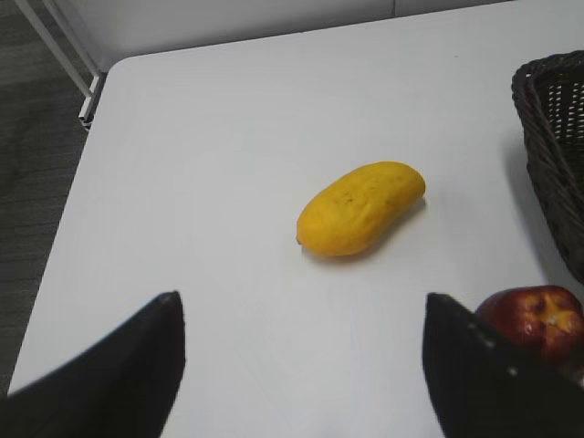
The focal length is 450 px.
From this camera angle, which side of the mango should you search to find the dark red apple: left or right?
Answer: right
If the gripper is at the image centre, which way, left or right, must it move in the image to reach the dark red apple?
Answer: right
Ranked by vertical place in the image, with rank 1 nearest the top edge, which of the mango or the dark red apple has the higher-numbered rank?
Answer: the dark red apple
